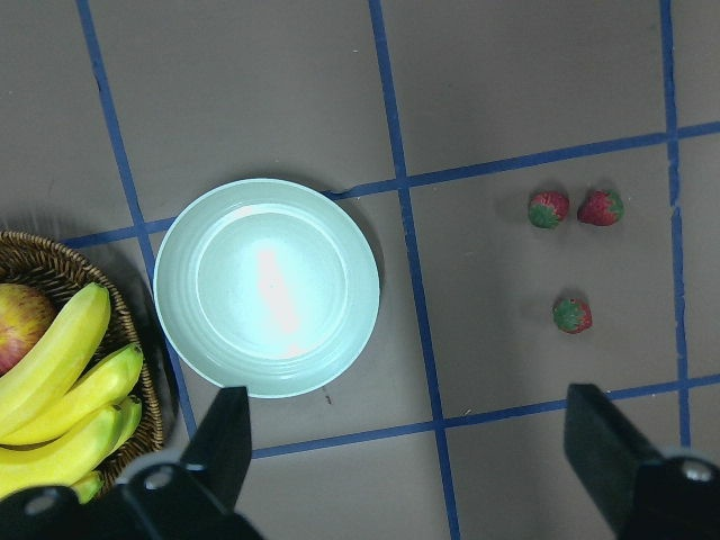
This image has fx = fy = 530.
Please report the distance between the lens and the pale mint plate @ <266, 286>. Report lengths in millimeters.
~474 mm
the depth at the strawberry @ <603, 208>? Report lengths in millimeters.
~441 mm
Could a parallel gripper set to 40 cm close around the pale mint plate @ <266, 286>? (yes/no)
Yes
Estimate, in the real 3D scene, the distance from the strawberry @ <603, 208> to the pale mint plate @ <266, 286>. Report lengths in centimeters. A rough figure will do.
~30 cm
